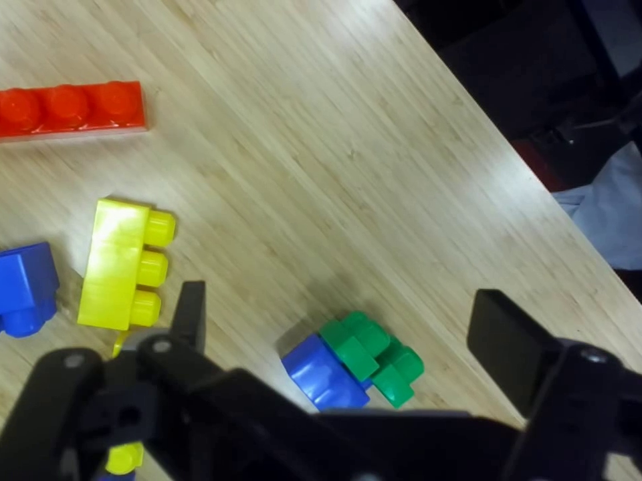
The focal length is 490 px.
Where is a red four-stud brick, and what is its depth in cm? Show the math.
Position in the image: (45, 112)
Edges: (44, 88), (47, 137)
Apparent span = √((47 − 44)² + (137 − 88)²) = 49 px
Physical span ≈ 3.4 cm
Distance = focal length × physical span / apparent span = 490 × 3.4 / 49 = 34.0 cm
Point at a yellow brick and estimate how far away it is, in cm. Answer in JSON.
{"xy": [112, 263], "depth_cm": 36.2}
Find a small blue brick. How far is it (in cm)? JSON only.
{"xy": [326, 375], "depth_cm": 36.1}
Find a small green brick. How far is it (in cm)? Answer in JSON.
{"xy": [362, 350], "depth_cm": 34.8}
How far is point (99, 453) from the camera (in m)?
0.110
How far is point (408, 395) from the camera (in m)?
0.352
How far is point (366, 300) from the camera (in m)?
0.413
